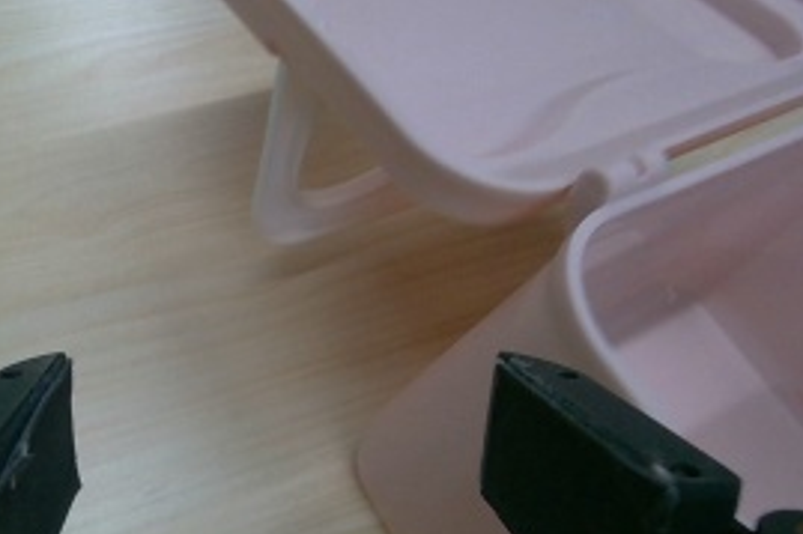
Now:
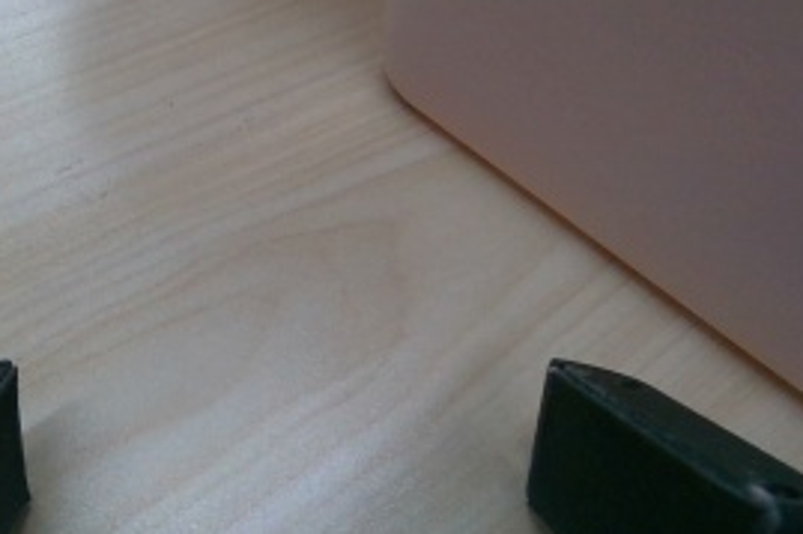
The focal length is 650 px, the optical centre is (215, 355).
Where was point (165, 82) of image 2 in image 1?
[221, 427]
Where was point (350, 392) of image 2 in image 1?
out of view
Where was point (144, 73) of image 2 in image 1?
[209, 416]
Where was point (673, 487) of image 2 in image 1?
on the gripper
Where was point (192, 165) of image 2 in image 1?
[227, 503]
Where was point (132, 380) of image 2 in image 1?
out of view
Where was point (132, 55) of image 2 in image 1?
[204, 398]
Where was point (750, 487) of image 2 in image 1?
on the gripper
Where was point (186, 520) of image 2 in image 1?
out of view
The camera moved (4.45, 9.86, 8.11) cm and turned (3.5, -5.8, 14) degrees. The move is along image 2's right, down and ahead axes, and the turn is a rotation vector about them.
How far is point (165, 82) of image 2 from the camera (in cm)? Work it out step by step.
Same point in image 1: (221, 427)
Lens distortion: small
Corrected for the turn = (221, 427) rotated by (-3.5, 5.8, -14) degrees = (309, 456)
Disparity in y = 456 - 82 = 374 px
Pixels from centre = 456 - 355 = 101 px
Depth = (focal length * move down - pixels from centre * move ahead) / disparity = (650 * 9.86 - 101 * 8.11) / 374 = (6409 - 819.11) / 374 = 5589.89 / 374 = 14.9 cm
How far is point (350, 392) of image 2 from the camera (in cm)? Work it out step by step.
Same point in image 1: out of view, so can't triangulate
Depth by eye: about 11.0 cm
